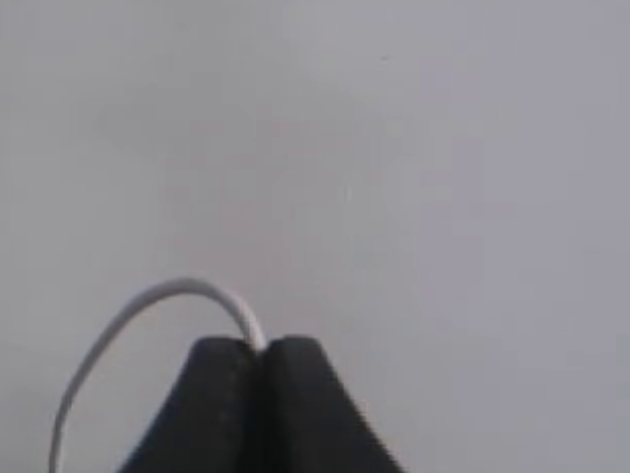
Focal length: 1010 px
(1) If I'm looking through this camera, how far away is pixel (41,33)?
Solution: Depth: 49.2 centimetres.
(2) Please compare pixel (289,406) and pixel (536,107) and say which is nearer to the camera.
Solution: Pixel (289,406) is nearer the lens.
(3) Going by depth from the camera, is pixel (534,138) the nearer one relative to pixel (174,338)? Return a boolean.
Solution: True
